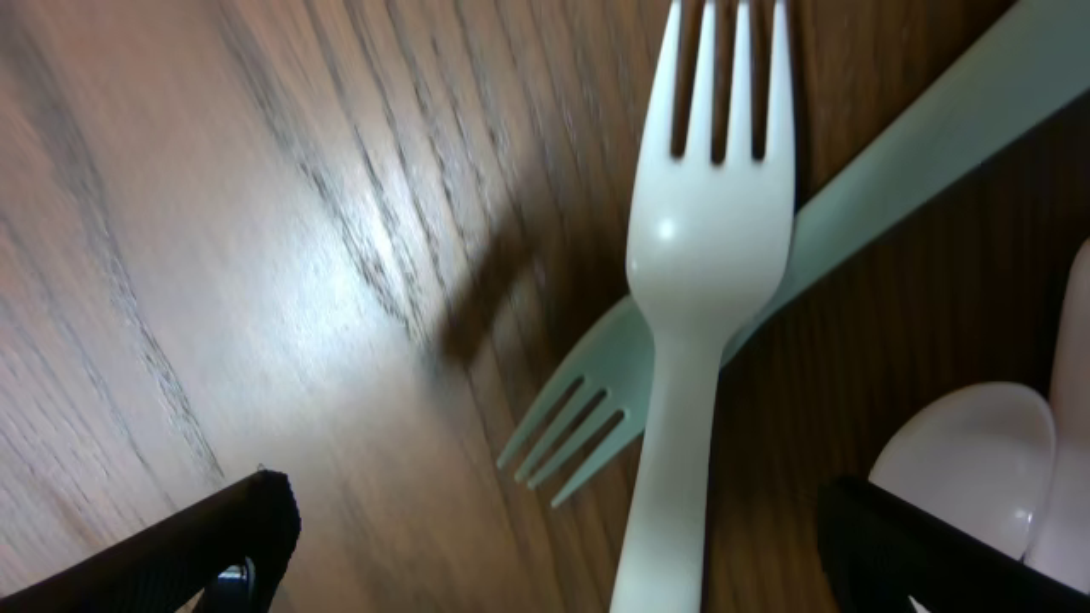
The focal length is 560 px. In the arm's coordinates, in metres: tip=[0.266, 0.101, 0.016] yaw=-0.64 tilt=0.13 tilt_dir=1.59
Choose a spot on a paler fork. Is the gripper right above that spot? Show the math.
Paler fork: at (586, 401)
Going straight down, the gripper lands at: (555, 419)
Offset right in the image ~ 0.007 m
Offset up in the image ~ 0.006 m
Image right, in the arm's axes = (cos(yaw), sin(yaw)) = (cos(-0.64), sin(-0.64)) = (0.802, -0.597)
Image up, in the arm's axes = (-sin(yaw), cos(yaw)) = (0.597, 0.802)
Move = offset right * image right + offset up * image up = 0.007 * (0.802, -0.597) + 0.006 * (0.597, 0.802) = (0.009, 0.001) m
Goal = tip + move = (0.266, 0.101) + (0.009, 0.001) = (0.275, 0.102) m
Length of the move = sqrt(0.009**2 + 0.001**2) = 0.009 m
Lined up (within 0.02 m)? 0.009 < 0.02, so yes
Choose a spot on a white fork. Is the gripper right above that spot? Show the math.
White fork: at (692, 324)
Going straight down, the gripper lands at: (555, 419)
Offset right in the image ~ 0.024 m
Offset up in the image ~ 0.028 m
Image right, in the arm's axes = (cos(yaw), sin(yaw)) = (cos(-0.64), sin(-0.64)) = (0.802, -0.597)
Image up, in the arm's axes = (-sin(yaw), cos(yaw)) = (0.597, 0.802)
Move = offset right * image right + offset up * image up = 0.024 * (0.802, -0.597) + 0.028 * (0.597, 0.802) = (0.036, 0.008) m
Goal = tip + move = (0.266, 0.101) + (0.036, 0.008) = (0.302, 0.109) m
Length of the move = sqrt(0.036**2 + 0.008**2) = 0.037 m
Lined up (within 0.02 m)? 0.037 >= 0.02, so no
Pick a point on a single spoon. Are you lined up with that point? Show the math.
Single spoon: at (963, 452)
Going straight down, the gripper lands at: (555, 419)
Offset right in the image ~ 0.082 m
Offset up in the image ~ 0.000 m
Image right, in the arm's axes = (cos(yaw), sin(yaw)) = (cos(-0.64), sin(-0.64)) = (0.802, -0.597)
Image up, in the arm's axes = (-sin(yaw), cos(yaw)) = (0.597, 0.802)
Move = offset right * image right + offset up * image up = 0.082 * (0.802, -0.597) + 0.000 * (0.597, 0.802) = (0.066, -0.049) m
Goal = tip + move = (0.266, 0.101) + (0.066, -0.049) = (0.332, 0.052) m
Length of the move = sqrt(0.066**2 + (-0.049)**2) = 0.082 m
Lined up (within 0.02 m)? 0.082 >= 0.02, so no
